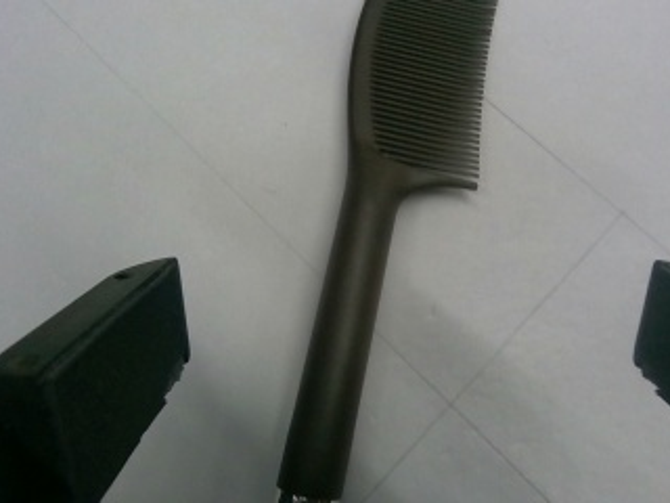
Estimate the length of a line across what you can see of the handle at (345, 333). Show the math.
Physical span ≈ 1.7 cm
Edges: (315, 328), (369, 338)
Span in pixels = √((369 - 315)² + (338 - 328)²) = 55 px
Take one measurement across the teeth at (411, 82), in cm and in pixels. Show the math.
Physical span ≈ 4.2 cm
Edges: (371, 78), (480, 90)
Span in pixels = √((480 - 371)² + (90 - 78)²) = 110 px
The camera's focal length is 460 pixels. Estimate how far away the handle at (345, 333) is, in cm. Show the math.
Distance from the camera = focal length · physical span / span in pixels = 460 · 1.7 / 55 = 14.2 cm
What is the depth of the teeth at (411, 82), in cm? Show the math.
Distance from the camera = focal length · physical span / span in pixels = 460 · 4.2 / 110 = 17.6 cm
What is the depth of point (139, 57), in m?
0.178
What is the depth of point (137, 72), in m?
0.176
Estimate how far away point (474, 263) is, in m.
0.160
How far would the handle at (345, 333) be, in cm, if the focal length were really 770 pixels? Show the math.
Distance from the camera = focal length · physical span / span in pixels = 770 · 1.7 / 55 = 23.8 cm
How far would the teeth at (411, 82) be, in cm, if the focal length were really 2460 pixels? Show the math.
Distance from the camera = focal length · physical span / span in pixels = 2460 · 4.2 / 110 = 93.9 cm
